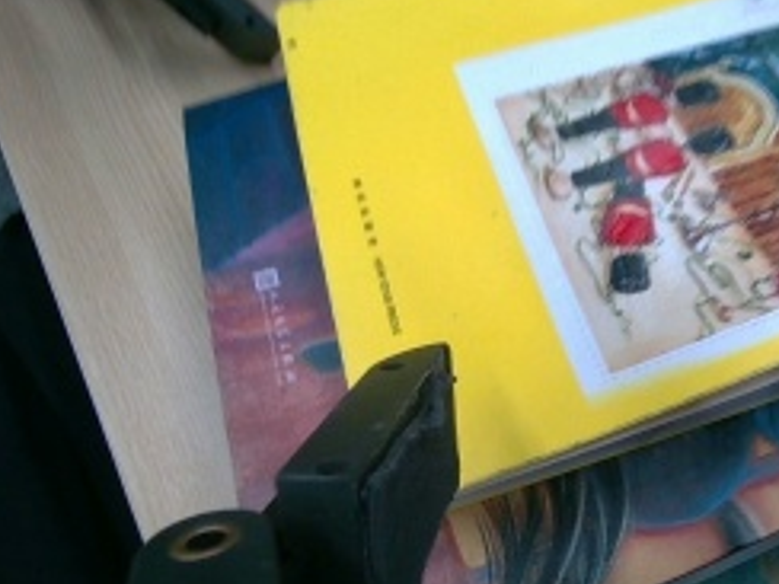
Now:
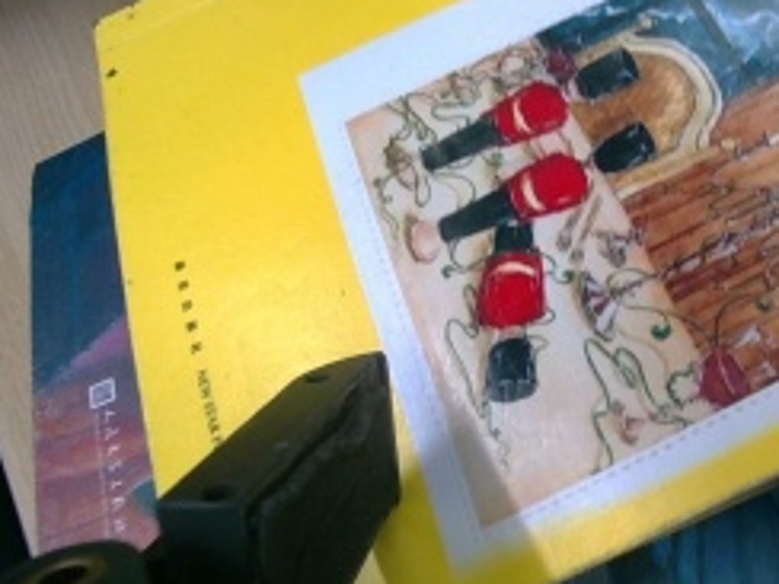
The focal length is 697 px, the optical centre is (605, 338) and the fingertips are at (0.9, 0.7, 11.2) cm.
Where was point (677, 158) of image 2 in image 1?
[751, 150]
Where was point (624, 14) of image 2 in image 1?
[709, 57]
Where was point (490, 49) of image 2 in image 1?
[607, 66]
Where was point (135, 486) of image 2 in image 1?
[302, 348]
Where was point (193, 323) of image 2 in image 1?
[369, 224]
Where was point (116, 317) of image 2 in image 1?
[275, 223]
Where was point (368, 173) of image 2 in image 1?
[514, 136]
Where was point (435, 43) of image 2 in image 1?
[563, 56]
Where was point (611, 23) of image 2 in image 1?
[700, 62]
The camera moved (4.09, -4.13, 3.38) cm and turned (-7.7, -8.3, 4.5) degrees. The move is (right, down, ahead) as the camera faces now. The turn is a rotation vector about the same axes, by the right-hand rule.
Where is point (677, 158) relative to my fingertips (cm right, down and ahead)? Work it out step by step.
Same point in image 1: (751, 150)
Lens distortion: small
With the camera's turn undone = (751, 150) rotated by (7.7, 8.3, -4.5) degrees = (850, 18)
Shift in x = 850 − 677 = 173 px
Pixels from centre = 850 − 605 = 245 px
Depth = (focal length × move right − pixels from centre × move ahead) / shift = (697 × 4.09 − 245 × 3.38) / 173 = (2850.73 − 828.1) / 173 = 2022.63 / 173 = 11.7 cm
Right of the camera = (x − centre x) × depth / focal length = (677 − 605) × 11.7 / 697 = 1.2 cm
Down from the camera = (y − centre y) × depth / focal length = (158 − 338) × 11.7 / 697 = -3.0 cm
Offset = (right, down, depth) − fingertips = (1.2, -3.0, 11.7) − (0.9, 0.7, 11.2) = (0.3, -3.7, 0.5) cm
Between the fingers? no
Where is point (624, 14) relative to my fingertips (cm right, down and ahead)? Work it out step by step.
Same point in image 1: (709, 57)
Lens distortion: small
With the camera's turn undone = (709, 57) rotated by (7.7, 8.3, -4.5) degrees = (797, -83)
Shift in x = 797 − 624 = 173 px
Pixels from centre = 797 − 605 = 192 px
Depth = (focal length × move right − pixels from centre × move ahead) / shift = (697 × 4.09 − 192 × 3.38) / 173 = (2850.73 − 648.96) / 173 = 2201.77 / 173 = 12.7 cm
Right of the camera = (x − centre x) × depth / focal length = (624 − 605) × 12.7 / 697 = 0.3 cm
Down from the camera = (y − centre y) × depth / focal length = (14 − 338) × 12.7 / 697 = -5.9 cm
Offset = (right, down, depth) − fingertips = (0.3, -5.9, 12.7) − (0.9, 0.7, 11.2) = (-0.6, -6.6, 1.5) cm
Between the fingers? no
